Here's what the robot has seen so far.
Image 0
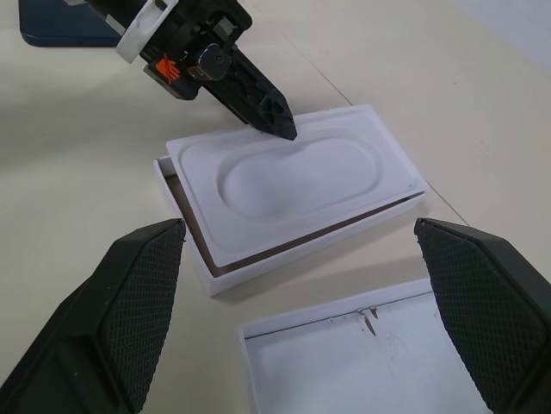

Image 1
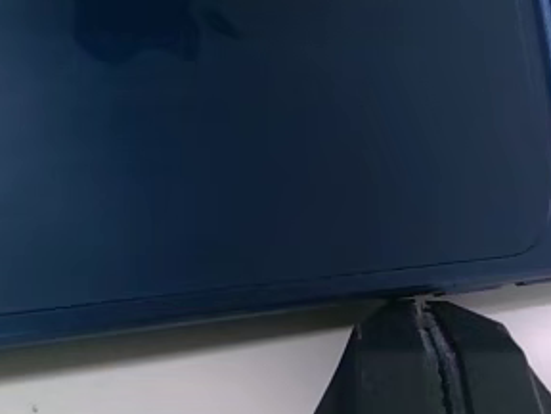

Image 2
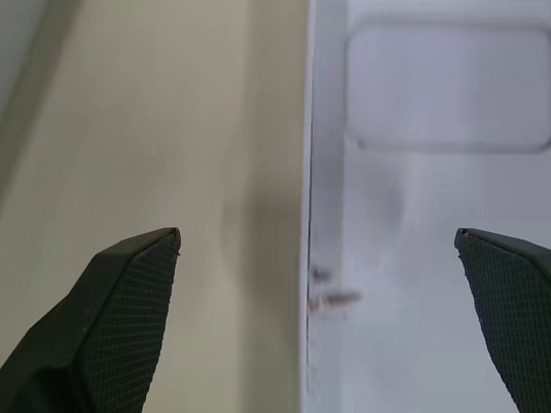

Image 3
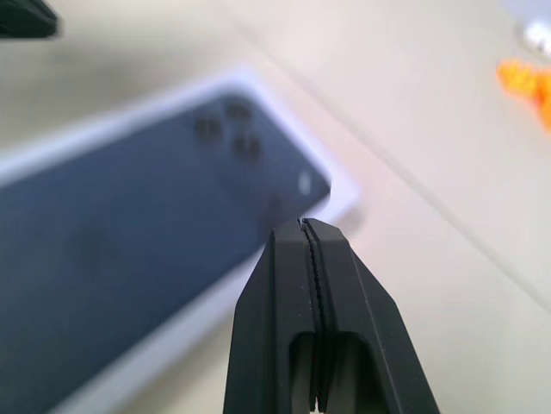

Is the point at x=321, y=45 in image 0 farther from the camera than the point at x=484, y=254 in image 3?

Yes.

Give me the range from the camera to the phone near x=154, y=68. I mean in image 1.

9.2 cm.

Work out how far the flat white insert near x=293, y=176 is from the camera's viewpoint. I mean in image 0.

24.7 cm.

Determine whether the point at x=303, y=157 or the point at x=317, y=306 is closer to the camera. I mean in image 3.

The point at x=317, y=306.

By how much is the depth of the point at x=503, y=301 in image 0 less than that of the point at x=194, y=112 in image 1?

2.7 cm.

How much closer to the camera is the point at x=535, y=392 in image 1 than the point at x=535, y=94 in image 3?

24.5 cm.

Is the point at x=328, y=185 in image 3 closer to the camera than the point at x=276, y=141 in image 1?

No.

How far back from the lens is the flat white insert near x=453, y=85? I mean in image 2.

13.5 cm.

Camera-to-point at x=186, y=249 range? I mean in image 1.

8.7 cm.

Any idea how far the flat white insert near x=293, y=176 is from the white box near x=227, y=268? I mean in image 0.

8.6 cm.

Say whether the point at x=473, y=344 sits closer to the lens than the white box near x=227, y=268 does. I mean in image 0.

Yes.

